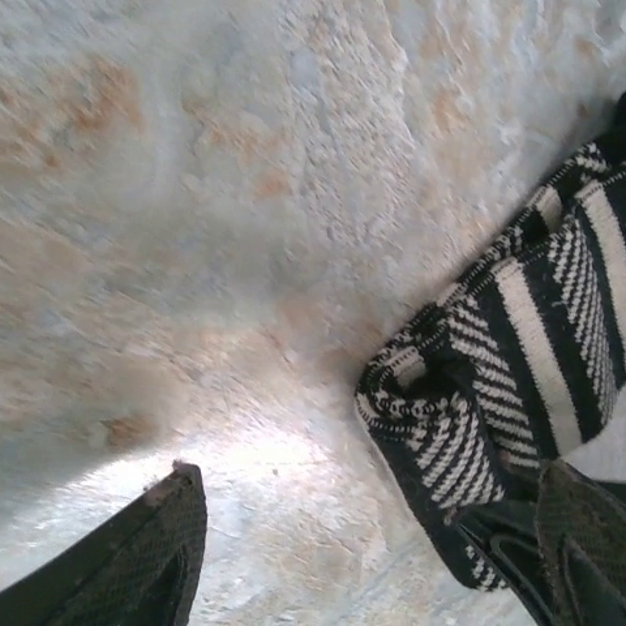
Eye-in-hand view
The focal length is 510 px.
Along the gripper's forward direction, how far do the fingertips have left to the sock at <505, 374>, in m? 0.054 m
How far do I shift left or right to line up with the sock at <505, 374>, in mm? 39 mm to the right
